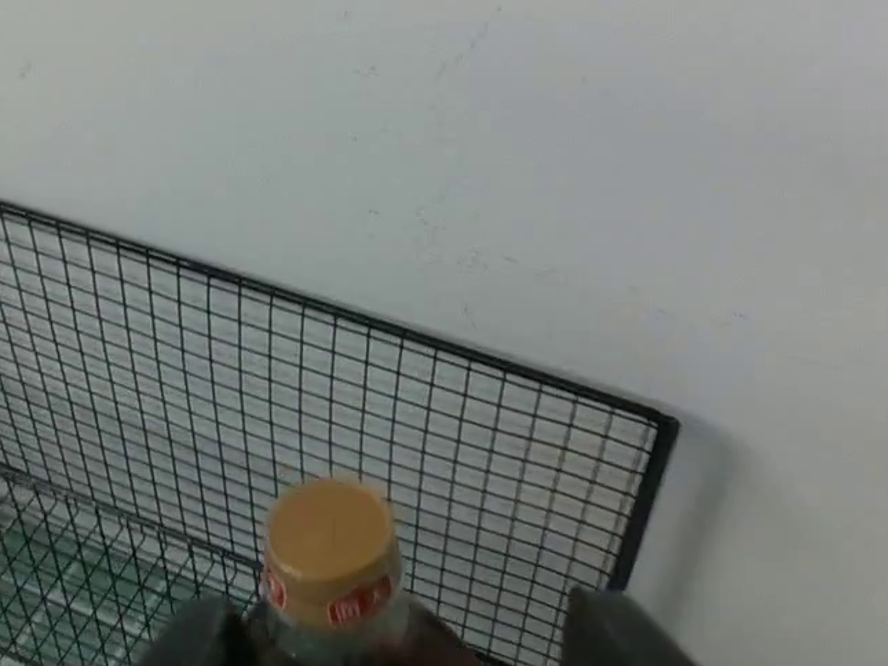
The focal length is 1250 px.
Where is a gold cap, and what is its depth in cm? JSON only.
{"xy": [332, 566], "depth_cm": 29.5}
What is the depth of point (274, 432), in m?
0.547
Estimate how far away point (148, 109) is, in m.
0.433
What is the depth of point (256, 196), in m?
0.443
